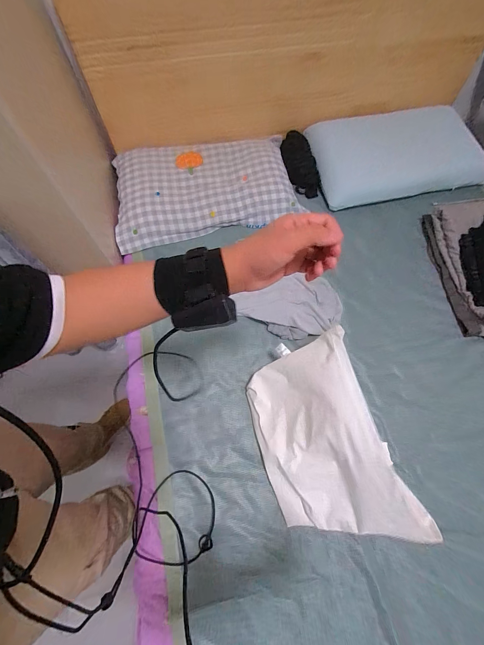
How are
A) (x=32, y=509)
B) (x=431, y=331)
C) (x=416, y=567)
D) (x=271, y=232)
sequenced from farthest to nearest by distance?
(x=431, y=331)
(x=416, y=567)
(x=32, y=509)
(x=271, y=232)

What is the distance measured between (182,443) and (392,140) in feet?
4.583

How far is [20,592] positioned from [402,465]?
0.812m

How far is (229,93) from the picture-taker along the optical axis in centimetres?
105.3

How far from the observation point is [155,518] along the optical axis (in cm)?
69.8

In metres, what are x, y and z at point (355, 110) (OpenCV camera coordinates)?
(0.478, -0.888, 1.155)

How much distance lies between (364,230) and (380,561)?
0.991m

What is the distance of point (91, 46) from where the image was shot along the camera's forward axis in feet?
2.745

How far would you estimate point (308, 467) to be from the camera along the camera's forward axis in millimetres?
629

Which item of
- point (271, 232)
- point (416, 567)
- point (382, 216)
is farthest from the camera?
point (382, 216)

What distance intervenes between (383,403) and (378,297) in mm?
354

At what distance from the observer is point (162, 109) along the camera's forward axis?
108.5 centimetres

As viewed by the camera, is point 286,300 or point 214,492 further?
point 286,300

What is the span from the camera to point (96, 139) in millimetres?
1063

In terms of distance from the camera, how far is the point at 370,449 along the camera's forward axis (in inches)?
21.42

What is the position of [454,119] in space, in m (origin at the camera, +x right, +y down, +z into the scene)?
(0.853, -0.817, 1.108)

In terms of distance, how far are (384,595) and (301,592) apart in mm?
186

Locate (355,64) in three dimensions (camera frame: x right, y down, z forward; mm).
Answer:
(425, -961, 1027)

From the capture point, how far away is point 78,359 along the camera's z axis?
1336 mm

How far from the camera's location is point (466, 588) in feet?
2.088

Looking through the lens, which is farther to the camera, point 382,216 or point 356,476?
point 382,216

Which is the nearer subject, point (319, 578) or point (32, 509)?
point (32, 509)

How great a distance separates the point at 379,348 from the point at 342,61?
1.051m
